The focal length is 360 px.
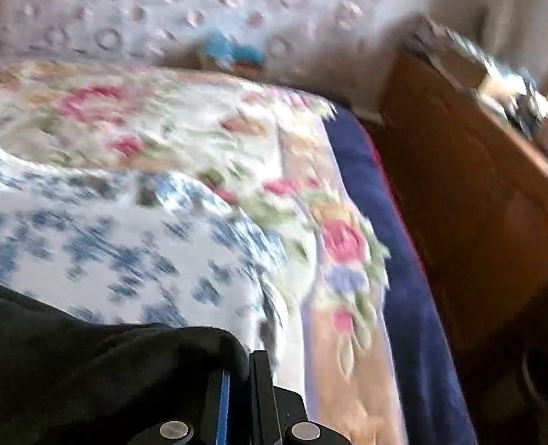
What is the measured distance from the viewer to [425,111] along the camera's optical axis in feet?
5.274

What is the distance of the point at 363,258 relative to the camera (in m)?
0.714

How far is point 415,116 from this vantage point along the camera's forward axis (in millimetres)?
1687

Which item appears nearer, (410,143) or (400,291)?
(400,291)

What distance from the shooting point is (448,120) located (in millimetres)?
1434

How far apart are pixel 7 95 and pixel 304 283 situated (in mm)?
1139

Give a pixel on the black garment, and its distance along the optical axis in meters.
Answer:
(23, 369), 0.136 meters

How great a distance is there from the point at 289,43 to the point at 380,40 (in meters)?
0.519

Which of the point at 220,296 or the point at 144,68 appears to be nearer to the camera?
the point at 220,296

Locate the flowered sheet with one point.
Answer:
(11, 235)

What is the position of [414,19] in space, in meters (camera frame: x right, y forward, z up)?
(0.816, 1.739, 1.180)

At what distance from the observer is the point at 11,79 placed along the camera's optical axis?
3.343ft

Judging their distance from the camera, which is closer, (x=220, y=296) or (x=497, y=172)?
(x=220, y=296)

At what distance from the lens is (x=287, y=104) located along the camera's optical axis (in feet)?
4.112

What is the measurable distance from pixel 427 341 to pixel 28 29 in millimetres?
2317

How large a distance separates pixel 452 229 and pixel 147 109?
120.5 centimetres

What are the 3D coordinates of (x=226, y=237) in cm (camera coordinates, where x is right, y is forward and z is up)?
(-4.2, 32.3, -1.3)

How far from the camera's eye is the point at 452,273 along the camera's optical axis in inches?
52.03

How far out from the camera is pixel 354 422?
1.403ft
